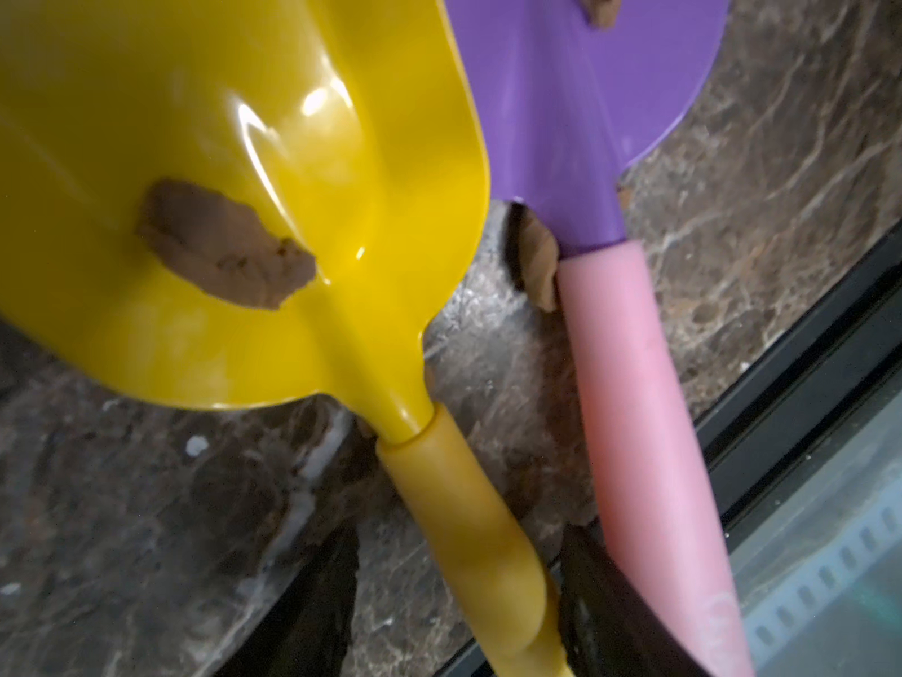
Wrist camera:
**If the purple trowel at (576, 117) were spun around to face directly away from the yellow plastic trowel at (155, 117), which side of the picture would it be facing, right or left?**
right

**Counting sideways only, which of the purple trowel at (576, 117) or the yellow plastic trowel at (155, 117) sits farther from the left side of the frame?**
the purple trowel

